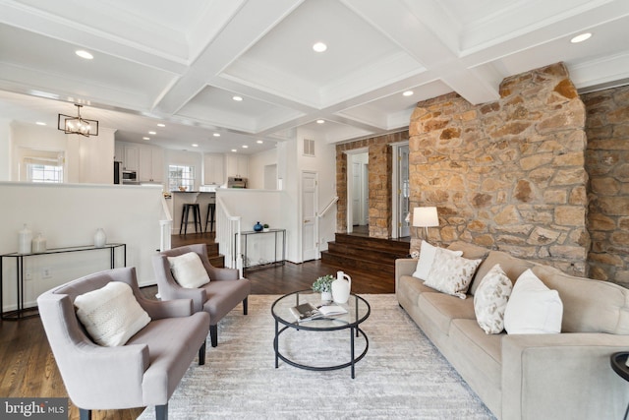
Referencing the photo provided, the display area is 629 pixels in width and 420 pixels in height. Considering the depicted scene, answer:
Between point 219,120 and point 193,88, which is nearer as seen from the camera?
point 193,88

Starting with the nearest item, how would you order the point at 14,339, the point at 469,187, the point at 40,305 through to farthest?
the point at 40,305
the point at 14,339
the point at 469,187

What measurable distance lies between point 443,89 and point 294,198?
3.38m

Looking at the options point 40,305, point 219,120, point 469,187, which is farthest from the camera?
point 219,120

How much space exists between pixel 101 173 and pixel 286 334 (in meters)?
5.43

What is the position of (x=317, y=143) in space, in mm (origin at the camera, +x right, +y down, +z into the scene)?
(78, -1513, 6172)

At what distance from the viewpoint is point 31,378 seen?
2.03 meters

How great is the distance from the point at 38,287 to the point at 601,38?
22.4 ft

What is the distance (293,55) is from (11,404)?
3662 mm

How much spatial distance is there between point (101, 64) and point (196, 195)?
448 centimetres

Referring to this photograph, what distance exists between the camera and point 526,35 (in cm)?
227

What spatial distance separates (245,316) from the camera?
3.13m

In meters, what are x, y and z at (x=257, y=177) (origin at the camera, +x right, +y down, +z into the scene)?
(-1.83, -1.04, 8.70)

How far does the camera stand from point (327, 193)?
6.42m

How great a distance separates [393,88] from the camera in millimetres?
3262

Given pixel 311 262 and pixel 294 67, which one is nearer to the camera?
pixel 294 67

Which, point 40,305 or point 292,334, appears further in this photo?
point 292,334

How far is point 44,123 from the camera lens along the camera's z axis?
17.5 ft

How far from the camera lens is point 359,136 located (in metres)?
5.71

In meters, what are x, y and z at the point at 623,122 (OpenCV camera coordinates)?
(3.55, -1.01, 3.13)

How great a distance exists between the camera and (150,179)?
7211mm

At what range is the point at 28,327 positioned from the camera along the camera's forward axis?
2877 mm

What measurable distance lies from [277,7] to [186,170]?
7.09m
